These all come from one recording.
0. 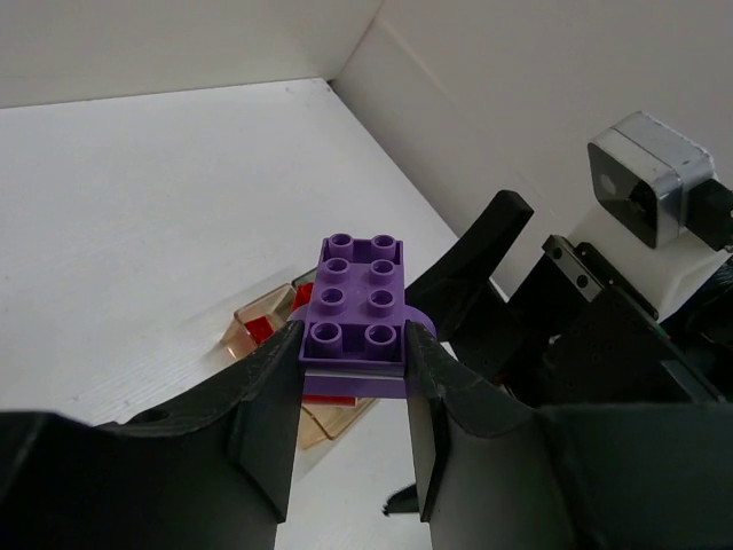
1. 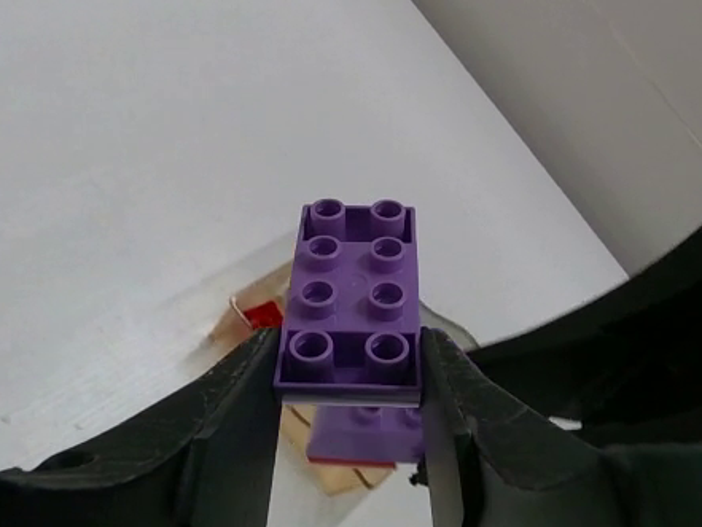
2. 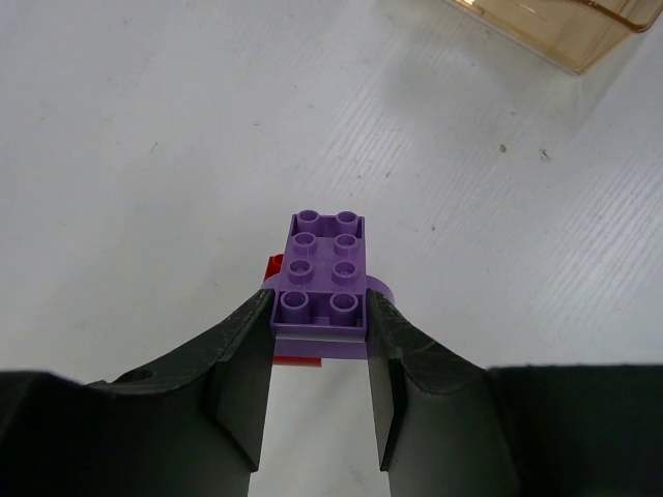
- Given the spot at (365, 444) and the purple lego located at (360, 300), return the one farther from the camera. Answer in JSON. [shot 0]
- {"value": "spot at (365, 444)"}
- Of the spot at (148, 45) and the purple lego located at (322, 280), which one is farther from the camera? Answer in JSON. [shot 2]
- {"value": "spot at (148, 45)"}
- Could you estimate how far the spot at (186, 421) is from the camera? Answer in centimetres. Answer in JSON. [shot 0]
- {"value_cm": 6.9}
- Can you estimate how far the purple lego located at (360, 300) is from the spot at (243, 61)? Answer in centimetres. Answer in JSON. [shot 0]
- {"value_cm": 66.9}
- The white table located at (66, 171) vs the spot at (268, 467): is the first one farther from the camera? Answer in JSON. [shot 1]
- {"value": true}
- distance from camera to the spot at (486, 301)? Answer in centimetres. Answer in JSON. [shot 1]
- {"value_cm": 62.9}
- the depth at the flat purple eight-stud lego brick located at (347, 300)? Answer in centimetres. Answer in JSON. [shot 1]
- {"value_cm": 15.0}
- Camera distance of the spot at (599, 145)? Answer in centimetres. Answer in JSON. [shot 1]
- {"value_cm": 78.8}
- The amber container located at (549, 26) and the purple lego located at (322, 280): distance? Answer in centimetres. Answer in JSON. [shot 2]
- {"value_cm": 24.9}
